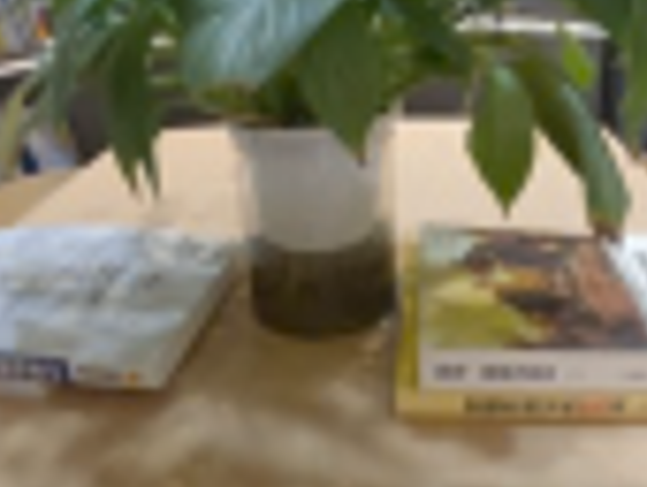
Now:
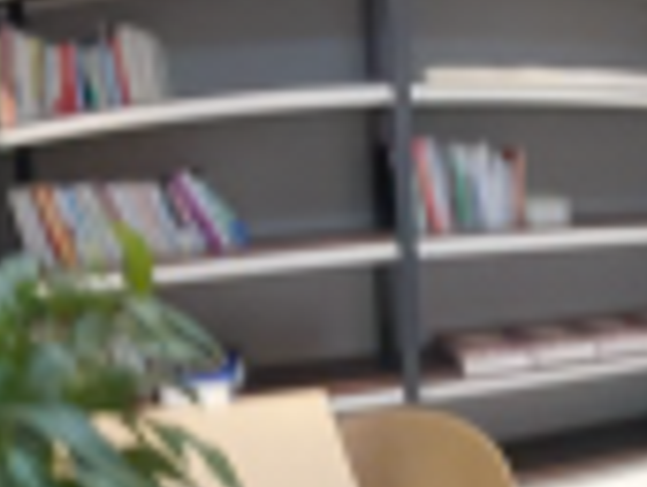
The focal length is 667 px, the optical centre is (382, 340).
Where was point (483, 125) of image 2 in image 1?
out of view
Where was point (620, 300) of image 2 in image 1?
out of view
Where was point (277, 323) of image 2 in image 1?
hidden
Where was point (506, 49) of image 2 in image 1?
out of view
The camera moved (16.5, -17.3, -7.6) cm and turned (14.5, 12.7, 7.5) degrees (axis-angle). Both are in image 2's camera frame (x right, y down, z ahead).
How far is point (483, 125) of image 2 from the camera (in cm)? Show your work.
Match in image 1: out of view, so can't triangulate
Estimated depth ≈ 197.6 cm
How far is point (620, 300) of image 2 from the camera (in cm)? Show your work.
Match in image 1: out of view, so can't triangulate
Estimated depth ≈ 228.0 cm
